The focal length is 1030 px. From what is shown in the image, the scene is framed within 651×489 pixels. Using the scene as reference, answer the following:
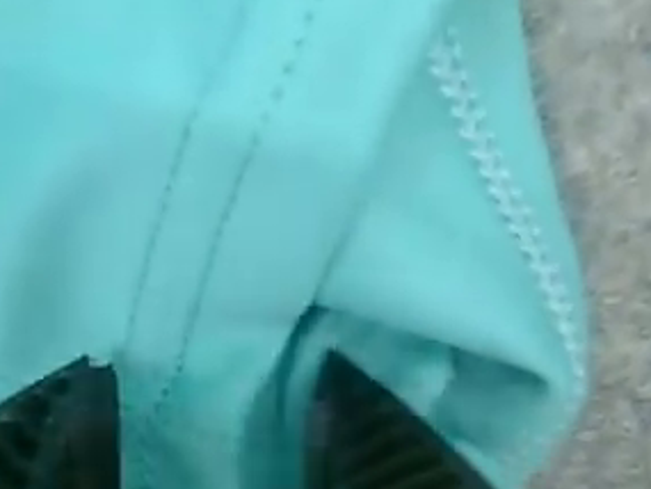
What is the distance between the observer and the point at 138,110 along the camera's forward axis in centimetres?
12.4

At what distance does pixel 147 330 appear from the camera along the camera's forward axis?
131 mm

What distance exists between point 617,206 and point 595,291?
13 millimetres

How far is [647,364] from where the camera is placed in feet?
0.528

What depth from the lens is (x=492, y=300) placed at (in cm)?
13.5

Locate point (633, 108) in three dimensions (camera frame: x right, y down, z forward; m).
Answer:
(0.041, -0.018, 0.148)

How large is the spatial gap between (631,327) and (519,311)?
3.0cm

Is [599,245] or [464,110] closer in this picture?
[464,110]

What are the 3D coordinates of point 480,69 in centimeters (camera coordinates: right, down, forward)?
(1.9, -2.1, 13.2)

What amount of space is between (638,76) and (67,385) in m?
0.085

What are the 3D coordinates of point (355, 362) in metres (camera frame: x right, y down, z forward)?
(0.004, 0.015, 0.137)

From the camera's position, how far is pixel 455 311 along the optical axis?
0.437 ft

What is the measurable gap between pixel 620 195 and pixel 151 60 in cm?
6.9

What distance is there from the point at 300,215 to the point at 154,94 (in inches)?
0.90

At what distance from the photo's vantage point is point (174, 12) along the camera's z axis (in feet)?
0.404

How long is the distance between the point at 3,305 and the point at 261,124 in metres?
0.041

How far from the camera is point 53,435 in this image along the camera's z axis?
0.112 m

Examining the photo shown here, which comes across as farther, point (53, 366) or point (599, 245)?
point (599, 245)

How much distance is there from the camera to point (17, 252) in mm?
129

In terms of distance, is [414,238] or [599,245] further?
[599,245]

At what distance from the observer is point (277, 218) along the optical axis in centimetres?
12.6
